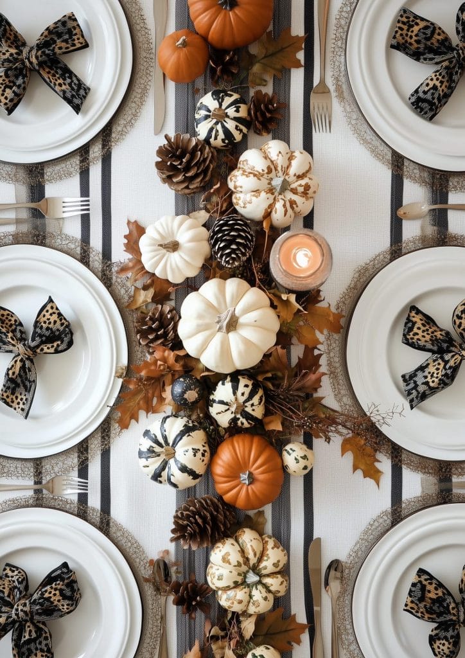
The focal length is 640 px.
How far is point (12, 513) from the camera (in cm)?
85.6
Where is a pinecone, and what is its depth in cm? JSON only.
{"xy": [201, 522], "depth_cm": 81.1}
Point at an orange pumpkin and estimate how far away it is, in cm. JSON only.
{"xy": [247, 471], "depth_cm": 78.3}
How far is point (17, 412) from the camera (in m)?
0.84
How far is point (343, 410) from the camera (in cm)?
85.9
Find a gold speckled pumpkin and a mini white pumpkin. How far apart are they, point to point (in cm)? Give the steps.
Gold speckled pumpkin: at (248, 572), depth ≈ 79.3 cm
Mini white pumpkin: at (227, 324), depth ≈ 75.4 cm
Gap in the image plane ≈ 30.5 cm
Depth gap = 79.3 − 75.4 = 3.9 cm
Distance = √(gap in the image plane² + depth gap²) = √(30.5² + 3.9²) = 30.7 cm
